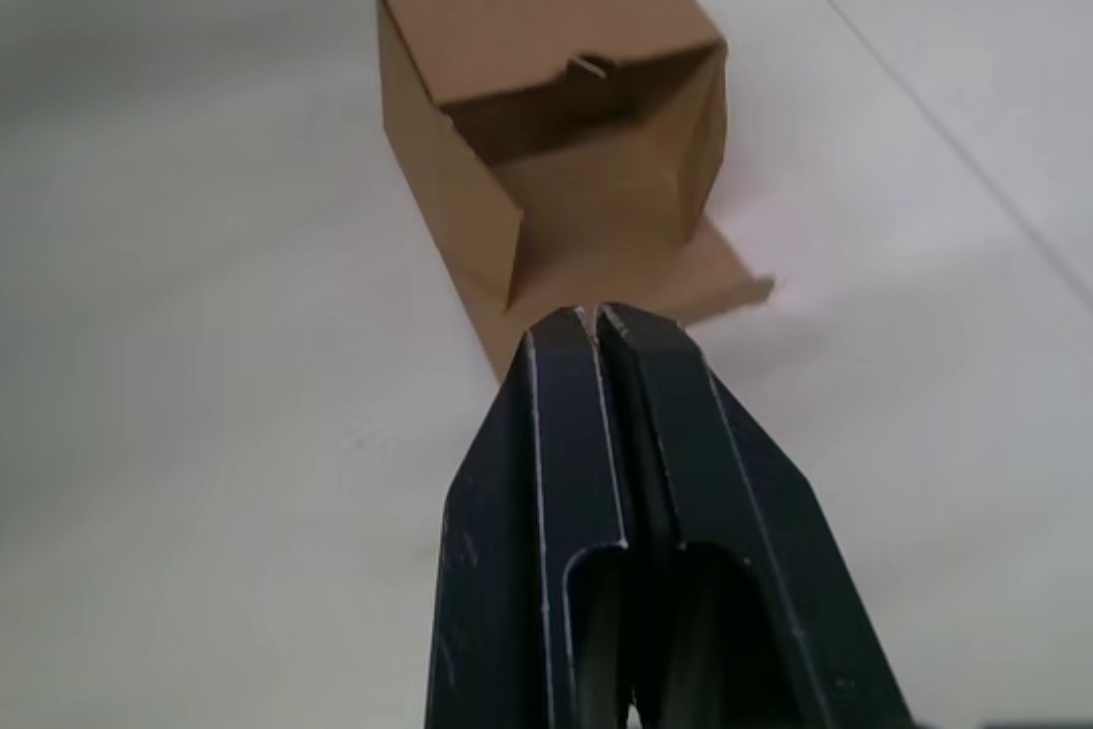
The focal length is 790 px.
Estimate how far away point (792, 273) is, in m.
0.299
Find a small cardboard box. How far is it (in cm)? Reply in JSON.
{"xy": [552, 63], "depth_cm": 25.4}
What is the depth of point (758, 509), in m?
0.063
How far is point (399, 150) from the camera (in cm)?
30.4
